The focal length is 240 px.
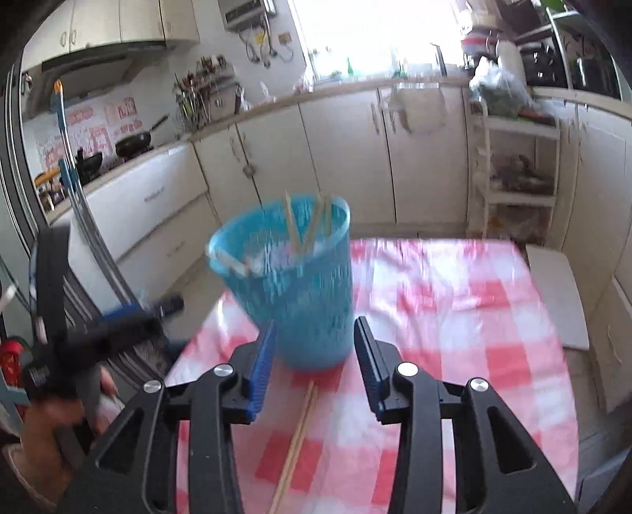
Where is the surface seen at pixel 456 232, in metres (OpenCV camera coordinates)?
(0.716, -0.162, 1.080)

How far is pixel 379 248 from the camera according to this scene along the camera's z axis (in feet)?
1.360

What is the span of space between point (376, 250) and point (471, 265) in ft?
0.546

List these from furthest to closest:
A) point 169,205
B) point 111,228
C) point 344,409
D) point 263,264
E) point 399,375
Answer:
point 169,205, point 111,228, point 263,264, point 344,409, point 399,375

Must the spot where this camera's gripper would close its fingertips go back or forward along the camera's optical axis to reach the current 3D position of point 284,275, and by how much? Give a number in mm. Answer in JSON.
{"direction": "forward", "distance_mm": 31}

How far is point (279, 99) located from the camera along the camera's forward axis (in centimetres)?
94.5

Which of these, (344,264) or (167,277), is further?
(167,277)

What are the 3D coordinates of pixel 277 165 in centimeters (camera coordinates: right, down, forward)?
(-19.9, -50.8, 116.4)

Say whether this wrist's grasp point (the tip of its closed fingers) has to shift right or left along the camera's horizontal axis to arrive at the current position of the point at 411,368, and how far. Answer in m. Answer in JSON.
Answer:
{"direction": "right", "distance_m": 0.032}

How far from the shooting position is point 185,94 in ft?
4.367

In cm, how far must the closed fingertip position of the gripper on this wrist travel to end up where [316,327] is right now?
7.7

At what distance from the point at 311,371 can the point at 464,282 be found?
0.795ft

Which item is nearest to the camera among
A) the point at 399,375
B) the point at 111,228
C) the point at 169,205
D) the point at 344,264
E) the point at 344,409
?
the point at 399,375

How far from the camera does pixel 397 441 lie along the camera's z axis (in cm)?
16.8

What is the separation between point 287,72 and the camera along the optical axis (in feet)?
4.075

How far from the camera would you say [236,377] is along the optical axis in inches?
2.96

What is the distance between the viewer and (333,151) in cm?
104.3

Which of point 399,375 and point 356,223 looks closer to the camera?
point 399,375

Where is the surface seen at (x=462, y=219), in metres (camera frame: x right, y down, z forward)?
(0.721, -0.220, 1.027)

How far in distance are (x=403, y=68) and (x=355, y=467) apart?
160.6cm

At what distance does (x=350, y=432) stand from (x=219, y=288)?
3.730 feet

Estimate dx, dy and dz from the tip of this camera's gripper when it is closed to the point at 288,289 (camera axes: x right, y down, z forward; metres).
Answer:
(-0.020, -0.019, 0.039)

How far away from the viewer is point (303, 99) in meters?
0.920

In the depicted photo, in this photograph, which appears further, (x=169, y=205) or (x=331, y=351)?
(x=169, y=205)

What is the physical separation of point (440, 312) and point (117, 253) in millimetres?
1190

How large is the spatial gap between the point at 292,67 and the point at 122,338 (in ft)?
5.718

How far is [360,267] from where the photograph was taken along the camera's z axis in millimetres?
387
